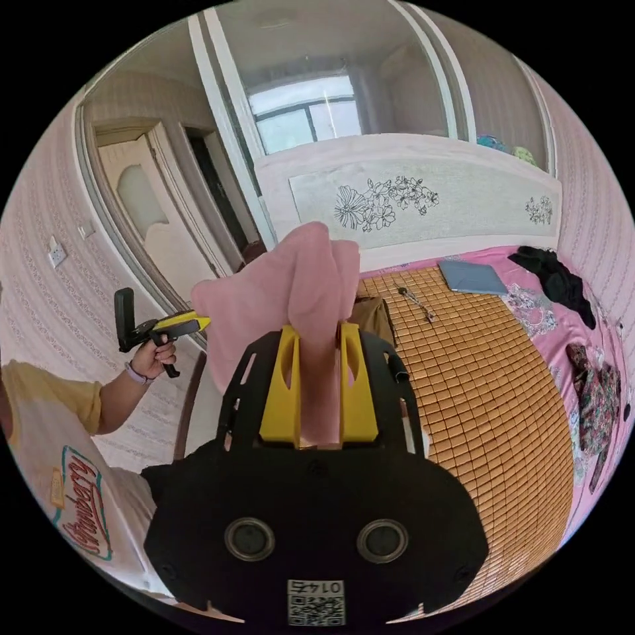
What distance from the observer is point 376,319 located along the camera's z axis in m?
0.436
